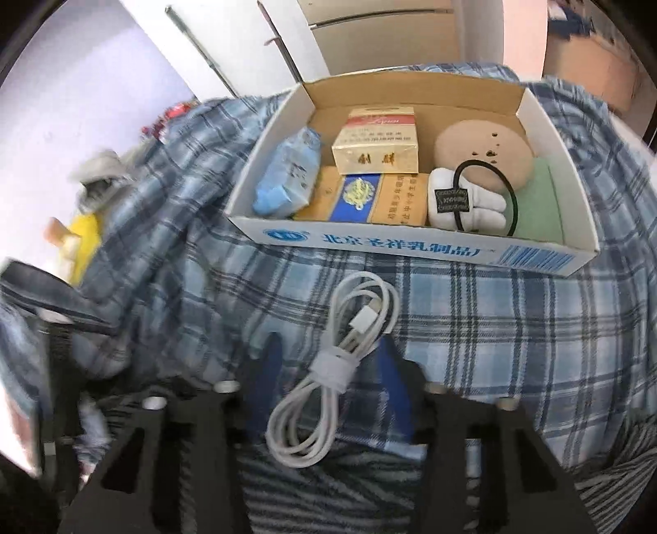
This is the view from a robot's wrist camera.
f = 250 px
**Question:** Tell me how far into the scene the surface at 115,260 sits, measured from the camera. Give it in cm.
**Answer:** 20.6 cm

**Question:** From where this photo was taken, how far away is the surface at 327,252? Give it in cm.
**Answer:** 17.5 cm

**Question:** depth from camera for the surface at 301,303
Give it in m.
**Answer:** 0.167 m

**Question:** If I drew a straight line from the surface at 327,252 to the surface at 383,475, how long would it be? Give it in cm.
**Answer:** 14.6 cm

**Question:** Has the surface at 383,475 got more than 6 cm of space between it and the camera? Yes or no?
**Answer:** yes

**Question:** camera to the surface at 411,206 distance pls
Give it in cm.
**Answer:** 14.3 cm

